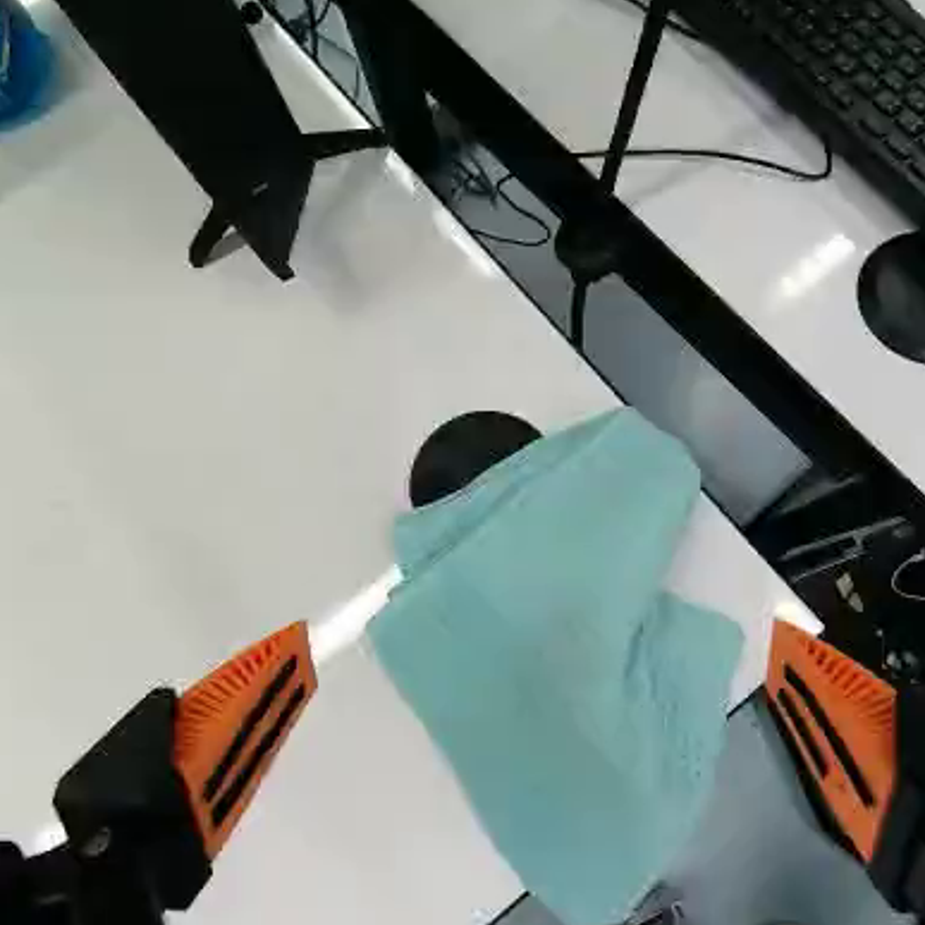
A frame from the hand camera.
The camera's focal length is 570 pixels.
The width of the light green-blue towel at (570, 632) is 0.165 meters.
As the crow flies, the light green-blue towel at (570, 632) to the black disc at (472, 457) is 0.121 meters.
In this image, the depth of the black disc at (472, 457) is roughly 0.342 meters.
